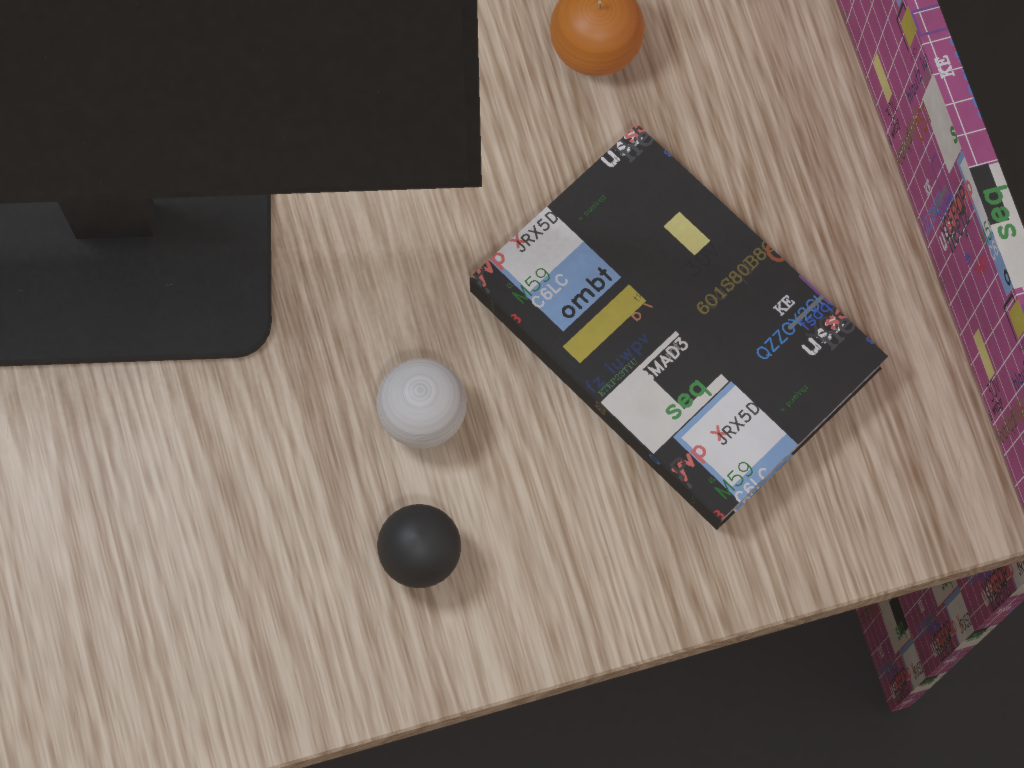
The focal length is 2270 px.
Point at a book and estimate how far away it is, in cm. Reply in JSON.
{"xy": [677, 325], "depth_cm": 157.6}
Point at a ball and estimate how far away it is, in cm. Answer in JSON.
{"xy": [419, 546], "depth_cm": 150.1}
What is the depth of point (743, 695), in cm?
218.2
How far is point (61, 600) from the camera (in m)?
1.547
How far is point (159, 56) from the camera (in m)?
1.314
